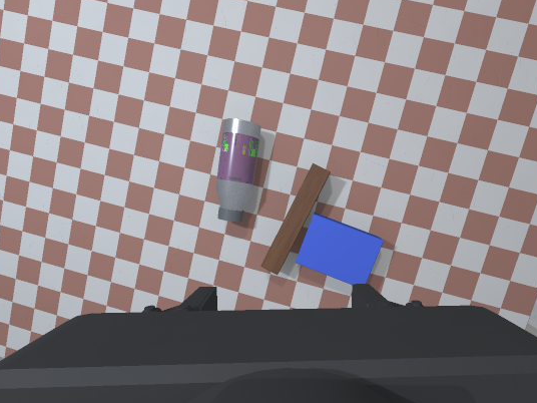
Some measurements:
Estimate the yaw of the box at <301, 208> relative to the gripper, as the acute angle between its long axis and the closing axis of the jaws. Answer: 63°
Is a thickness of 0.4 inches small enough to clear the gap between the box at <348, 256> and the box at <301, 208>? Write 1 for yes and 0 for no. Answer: 0
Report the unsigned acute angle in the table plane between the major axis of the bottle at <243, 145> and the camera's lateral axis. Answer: 81°
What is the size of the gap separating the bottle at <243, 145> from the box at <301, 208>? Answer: 1.8 inches
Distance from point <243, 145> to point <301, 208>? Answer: 3.7 inches
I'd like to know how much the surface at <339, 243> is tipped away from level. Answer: 0°
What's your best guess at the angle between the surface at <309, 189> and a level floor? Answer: 0°
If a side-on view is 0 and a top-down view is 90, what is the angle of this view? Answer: 79°
